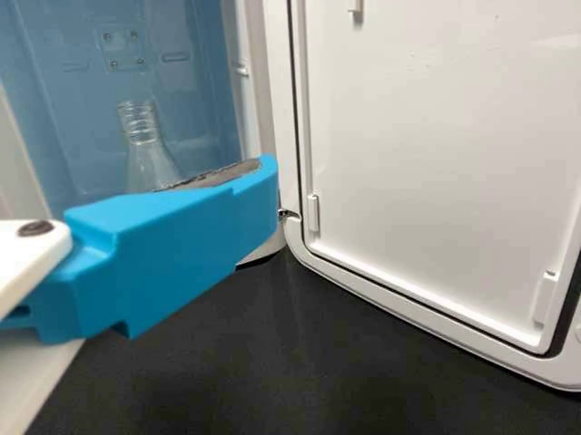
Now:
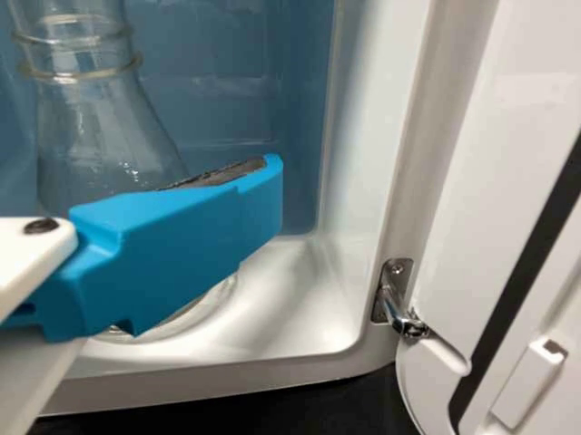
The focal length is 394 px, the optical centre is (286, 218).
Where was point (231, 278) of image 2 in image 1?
hidden
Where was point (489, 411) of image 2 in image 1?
[309, 229]
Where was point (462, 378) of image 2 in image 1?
[300, 222]
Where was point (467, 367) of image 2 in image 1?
[300, 217]
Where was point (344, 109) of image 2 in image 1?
[245, 138]
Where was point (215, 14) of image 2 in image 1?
[176, 103]
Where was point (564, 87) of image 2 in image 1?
[289, 119]
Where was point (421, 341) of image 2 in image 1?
[288, 218]
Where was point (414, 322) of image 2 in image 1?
[282, 210]
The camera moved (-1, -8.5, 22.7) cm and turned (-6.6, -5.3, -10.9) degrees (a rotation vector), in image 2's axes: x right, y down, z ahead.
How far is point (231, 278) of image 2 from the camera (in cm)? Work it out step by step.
In image 1: hidden, so can't triangulate
Depth by eye ≈ 21.4 cm
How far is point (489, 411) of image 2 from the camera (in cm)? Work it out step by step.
In image 1: (309, 229)
Lens distortion: small
Corrected for the turn = (309, 229) rotated by (6.6, 5.3, 10.9) degrees = (348, 191)
Disparity in y = 191 − 411 = -220 px
Pixels from centre = 191 − 218 = -27 px
Depth = (focal length × move down − pixels from centre × move ahead) / disparity = (394 × (-8.5) − (-27) × 22.7) / (-220) = (-3349 − (-612.9)) / (-220) = -2736.1 / (-220) = 12.4 cm
